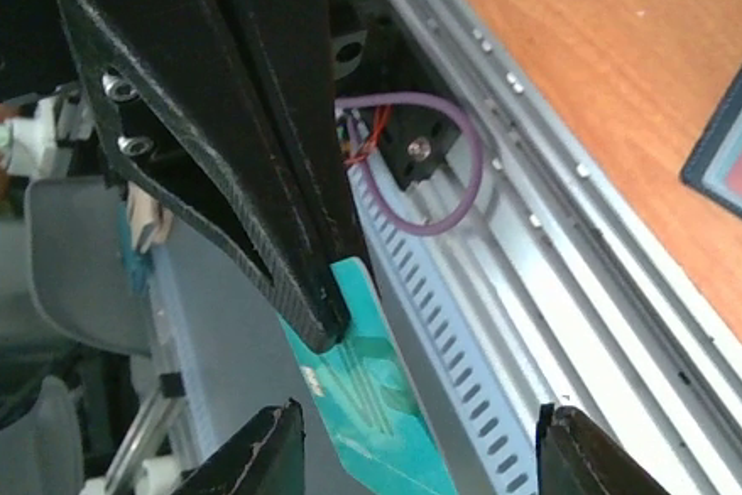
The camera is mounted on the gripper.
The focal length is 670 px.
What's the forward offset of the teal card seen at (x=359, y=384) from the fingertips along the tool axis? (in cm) I'd say 2.9 centimeters.
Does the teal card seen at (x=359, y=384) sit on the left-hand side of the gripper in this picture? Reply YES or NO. YES
